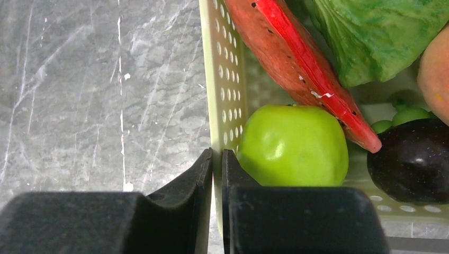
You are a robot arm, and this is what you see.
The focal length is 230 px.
**For the lettuce located at [378, 32] to end up horizontally centred in the image, which way sideways does it need to move?**
left

**Against the basket located at [242, 89] as a reference, what is the depth of the lettuce located at [378, 32] relative to the camera? Answer farther or closer.**
closer

**Would a person carrying the lettuce located at [378, 32] over to the basket located at [242, 89] have to move it toward the right or the left side of the photo?**
left

